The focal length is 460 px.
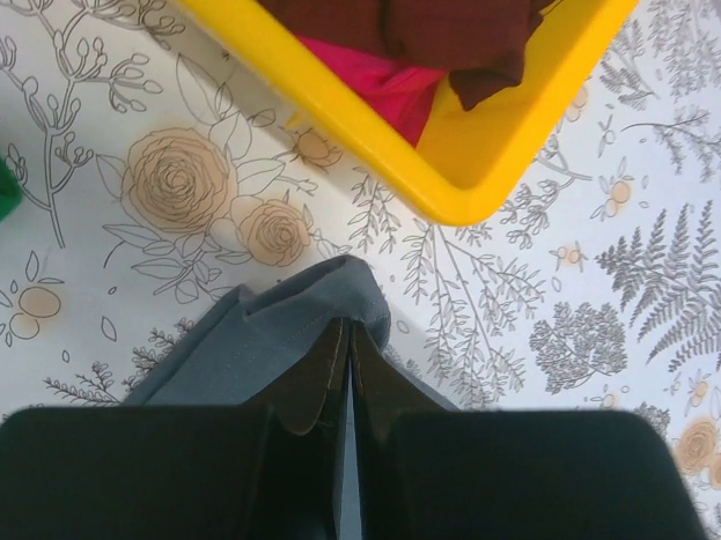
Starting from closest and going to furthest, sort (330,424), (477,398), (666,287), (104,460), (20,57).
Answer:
1. (104,460)
2. (330,424)
3. (20,57)
4. (477,398)
5. (666,287)

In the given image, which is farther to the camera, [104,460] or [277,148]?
[277,148]

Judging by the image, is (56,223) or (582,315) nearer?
(56,223)

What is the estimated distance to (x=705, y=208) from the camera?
26.9 cm

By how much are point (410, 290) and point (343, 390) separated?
0.401 feet

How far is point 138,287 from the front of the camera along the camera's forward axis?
0.17 meters

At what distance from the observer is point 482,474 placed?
31 millimetres

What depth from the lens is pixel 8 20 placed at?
14.3cm

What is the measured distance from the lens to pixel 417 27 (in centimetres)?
15.4

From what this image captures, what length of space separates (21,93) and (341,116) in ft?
0.36

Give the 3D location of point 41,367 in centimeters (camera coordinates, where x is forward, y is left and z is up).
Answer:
(16.1, 11.7, -3.6)

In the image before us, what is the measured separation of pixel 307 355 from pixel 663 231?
0.24 meters

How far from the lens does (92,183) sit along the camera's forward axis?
15.8cm

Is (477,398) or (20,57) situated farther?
(477,398)

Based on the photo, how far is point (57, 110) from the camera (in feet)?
0.49

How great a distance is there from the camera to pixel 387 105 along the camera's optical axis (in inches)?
6.70

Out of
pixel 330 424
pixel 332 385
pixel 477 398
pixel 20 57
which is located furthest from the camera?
pixel 477 398

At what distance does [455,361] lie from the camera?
22.5 cm

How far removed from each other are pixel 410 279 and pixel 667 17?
191mm

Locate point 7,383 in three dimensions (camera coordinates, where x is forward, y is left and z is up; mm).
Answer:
(158, 127, -41)

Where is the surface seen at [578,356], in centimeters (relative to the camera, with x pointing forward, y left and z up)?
(25.3, -12.1, -4.8)

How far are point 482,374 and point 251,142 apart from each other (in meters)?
0.16

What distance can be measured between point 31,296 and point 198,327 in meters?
0.06
